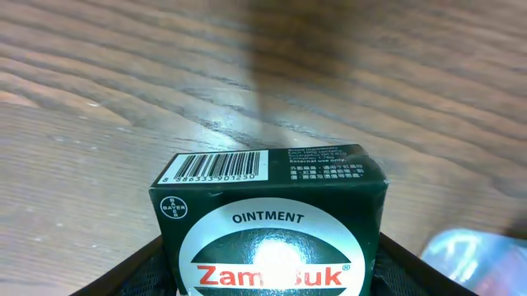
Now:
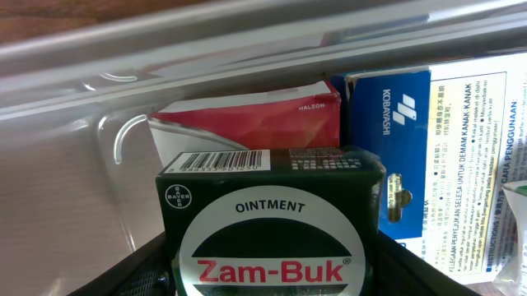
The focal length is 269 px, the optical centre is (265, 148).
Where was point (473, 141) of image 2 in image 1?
out of view
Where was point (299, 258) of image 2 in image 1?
moved
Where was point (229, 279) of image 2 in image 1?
moved
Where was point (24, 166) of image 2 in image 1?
hidden
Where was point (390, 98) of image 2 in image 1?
out of view
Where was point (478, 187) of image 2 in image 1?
out of view
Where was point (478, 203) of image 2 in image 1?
out of view
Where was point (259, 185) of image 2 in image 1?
moved
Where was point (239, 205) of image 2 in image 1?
moved
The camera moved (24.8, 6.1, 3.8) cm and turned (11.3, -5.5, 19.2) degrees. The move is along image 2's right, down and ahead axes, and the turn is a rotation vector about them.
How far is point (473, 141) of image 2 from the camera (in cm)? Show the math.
In image 1: out of view, so can't triangulate
Depth ≈ 10.2 cm
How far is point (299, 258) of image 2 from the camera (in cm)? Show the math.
In image 1: it moved, so can't triangulate
Depth ≈ 7.5 cm
